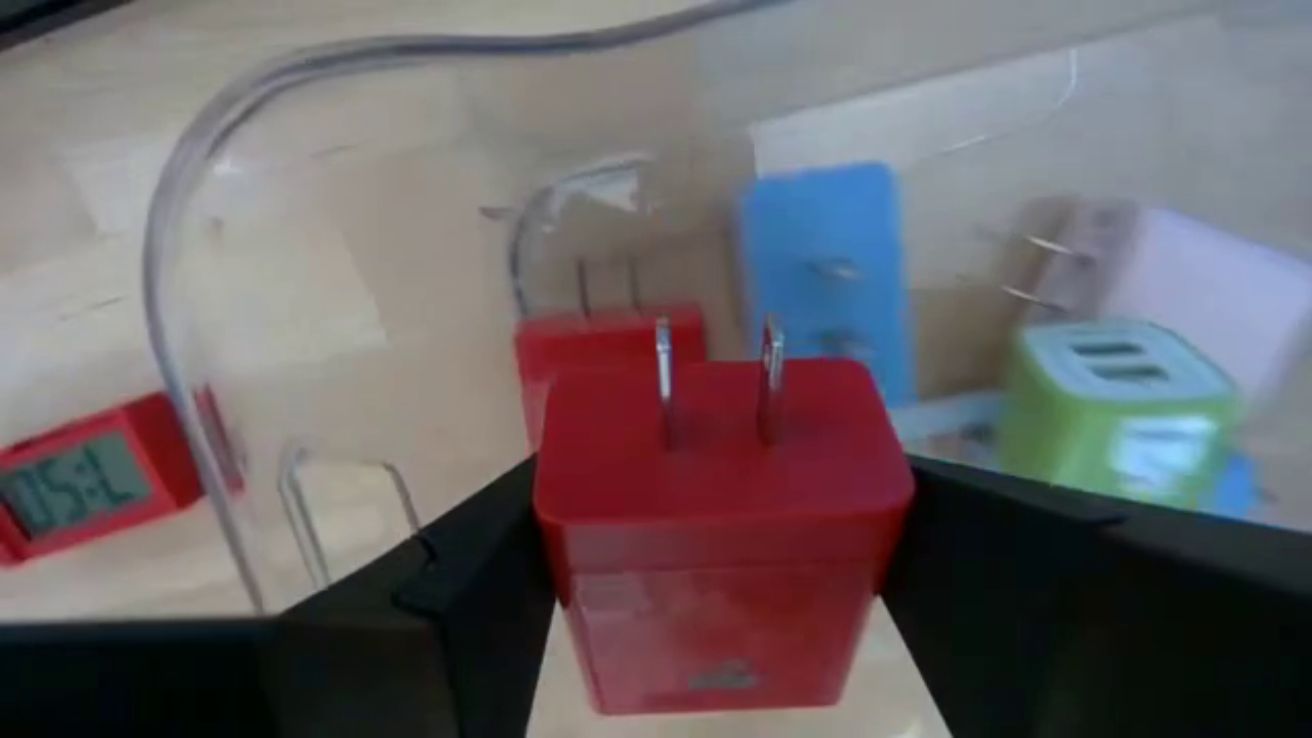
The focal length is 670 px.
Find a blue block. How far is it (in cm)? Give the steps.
Location: (816, 216)
Edge pixels: (749, 300), (904, 282)
Size in pixels = √((904 − 749)² + (300 − 282)²) = 156 px
True size ≈ 2.8 cm
Distance = focal length × true size / size in pixels = 670 × 2.8 / 156 = 12.0 cm
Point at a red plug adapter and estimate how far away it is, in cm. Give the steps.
Location: (722, 490)
Edge pixels: (538, 517), (903, 517)
Size in pixels = 903 − 538 = 365 px
True size ≈ 4.2 cm
Distance = focal length × true size / size in pixels = 670 × 4.2 / 365 = 7.7 cm
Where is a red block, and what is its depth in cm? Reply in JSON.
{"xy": [603, 339], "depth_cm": 15.4}
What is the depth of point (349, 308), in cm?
18.8
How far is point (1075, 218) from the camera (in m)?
0.173
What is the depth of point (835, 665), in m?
0.095
